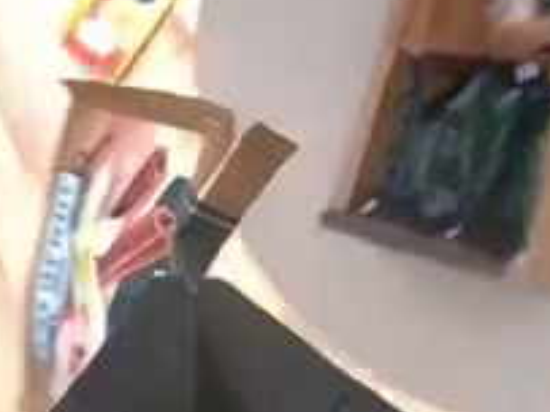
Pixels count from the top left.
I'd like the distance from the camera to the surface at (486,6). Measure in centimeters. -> About 38.5 cm from the camera.
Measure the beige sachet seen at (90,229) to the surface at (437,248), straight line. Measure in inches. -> They're about 8.7 in apart.
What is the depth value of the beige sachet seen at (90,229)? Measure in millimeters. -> Depth: 131 mm.
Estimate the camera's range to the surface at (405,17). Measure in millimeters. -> Approximately 370 mm.
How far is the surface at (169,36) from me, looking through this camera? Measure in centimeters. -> 49.4 cm or so.
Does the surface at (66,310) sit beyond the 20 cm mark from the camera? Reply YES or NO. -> NO
